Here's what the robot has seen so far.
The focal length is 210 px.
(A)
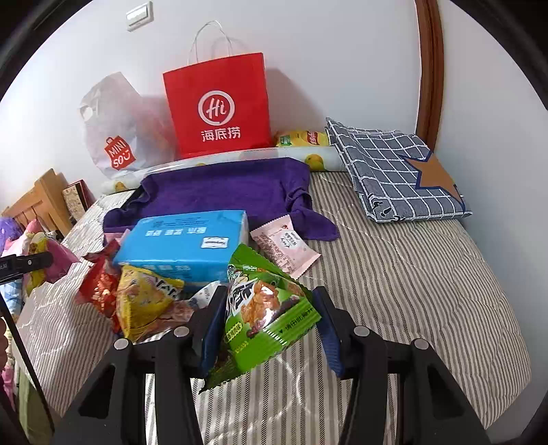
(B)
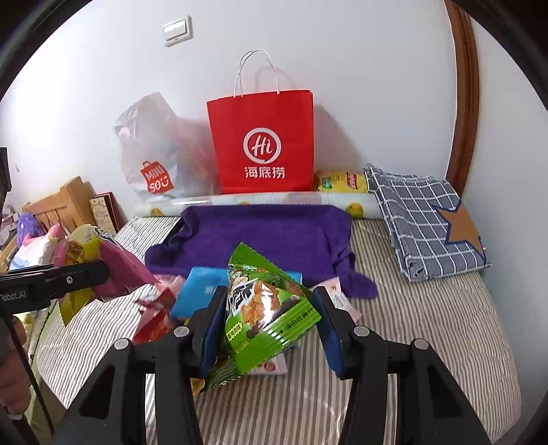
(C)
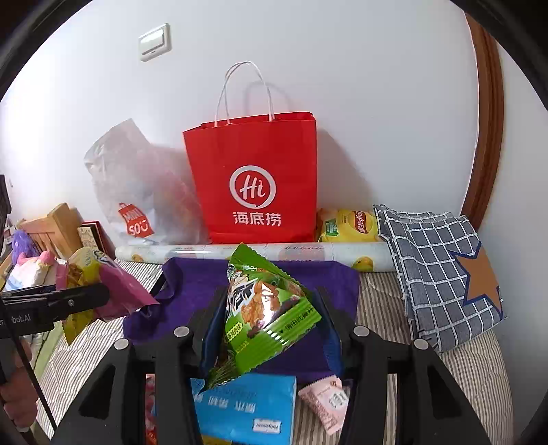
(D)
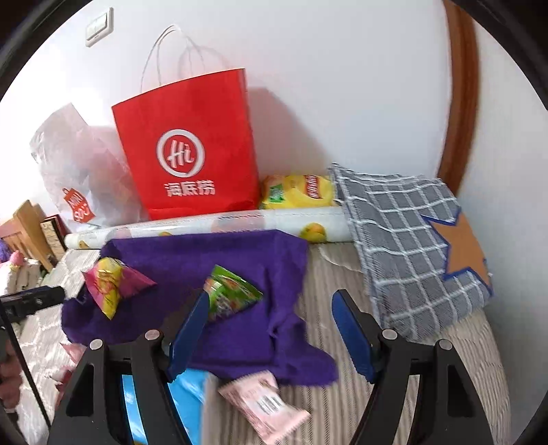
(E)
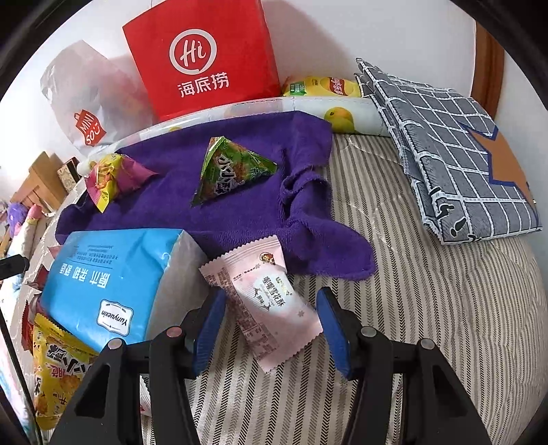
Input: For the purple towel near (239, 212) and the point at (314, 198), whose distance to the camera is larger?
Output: purple towel near (239, 212)
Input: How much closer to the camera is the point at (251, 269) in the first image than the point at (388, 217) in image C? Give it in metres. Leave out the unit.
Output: 0.246
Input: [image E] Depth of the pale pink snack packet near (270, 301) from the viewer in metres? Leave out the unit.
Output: 0.118
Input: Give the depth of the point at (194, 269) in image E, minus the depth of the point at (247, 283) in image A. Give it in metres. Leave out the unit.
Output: 0.030
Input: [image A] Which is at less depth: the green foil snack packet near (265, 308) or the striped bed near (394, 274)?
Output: green foil snack packet
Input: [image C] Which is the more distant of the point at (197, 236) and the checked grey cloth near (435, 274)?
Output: point at (197, 236)
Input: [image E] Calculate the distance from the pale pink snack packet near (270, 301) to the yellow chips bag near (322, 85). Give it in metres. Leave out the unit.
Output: 0.359
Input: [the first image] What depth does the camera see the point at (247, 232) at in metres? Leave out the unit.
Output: 0.248
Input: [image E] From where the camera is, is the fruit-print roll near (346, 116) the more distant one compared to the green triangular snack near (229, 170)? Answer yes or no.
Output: Yes
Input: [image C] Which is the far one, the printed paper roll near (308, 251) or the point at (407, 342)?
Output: printed paper roll near (308, 251)
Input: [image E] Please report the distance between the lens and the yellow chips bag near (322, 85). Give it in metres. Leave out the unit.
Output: 0.289
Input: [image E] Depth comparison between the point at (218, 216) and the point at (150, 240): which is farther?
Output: point at (218, 216)
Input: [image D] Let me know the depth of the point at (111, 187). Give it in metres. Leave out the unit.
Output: 0.326
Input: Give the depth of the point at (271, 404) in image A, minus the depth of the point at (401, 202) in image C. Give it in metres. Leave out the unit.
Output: -0.312
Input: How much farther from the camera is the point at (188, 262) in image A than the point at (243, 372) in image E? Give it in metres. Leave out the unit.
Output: 0.078
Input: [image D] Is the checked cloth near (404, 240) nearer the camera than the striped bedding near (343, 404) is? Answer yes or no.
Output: No
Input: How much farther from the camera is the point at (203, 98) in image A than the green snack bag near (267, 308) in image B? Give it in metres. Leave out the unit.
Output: 0.287
